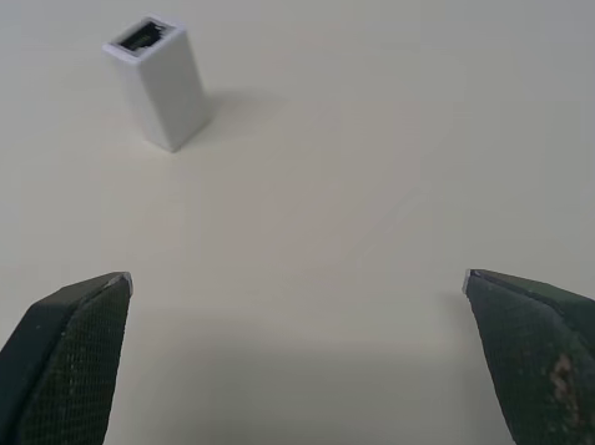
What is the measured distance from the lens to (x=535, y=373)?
7.7cm

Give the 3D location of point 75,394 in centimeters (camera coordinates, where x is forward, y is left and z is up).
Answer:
(6.8, 3.2, -2.5)

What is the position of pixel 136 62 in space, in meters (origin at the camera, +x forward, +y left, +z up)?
(0.124, 0.041, 0.041)

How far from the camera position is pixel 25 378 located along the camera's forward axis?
2.27 inches

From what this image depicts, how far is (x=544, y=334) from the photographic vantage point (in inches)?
2.97

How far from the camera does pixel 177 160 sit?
0.151m

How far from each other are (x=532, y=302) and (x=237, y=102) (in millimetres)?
114

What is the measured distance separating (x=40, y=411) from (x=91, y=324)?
1.9 centimetres

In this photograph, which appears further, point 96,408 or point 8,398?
point 96,408

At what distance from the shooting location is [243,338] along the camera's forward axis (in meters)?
0.102

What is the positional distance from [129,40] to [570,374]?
0.125 m

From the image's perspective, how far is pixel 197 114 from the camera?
15.2 cm

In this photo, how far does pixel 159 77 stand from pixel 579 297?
0.362 ft

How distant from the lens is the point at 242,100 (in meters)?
0.163

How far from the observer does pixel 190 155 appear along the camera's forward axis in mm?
152

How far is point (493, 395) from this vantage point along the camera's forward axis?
93 mm

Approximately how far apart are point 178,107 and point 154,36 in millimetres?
20

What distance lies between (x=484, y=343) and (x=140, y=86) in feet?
0.342

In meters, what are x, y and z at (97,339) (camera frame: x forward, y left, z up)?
(0.078, 0.033, -0.019)
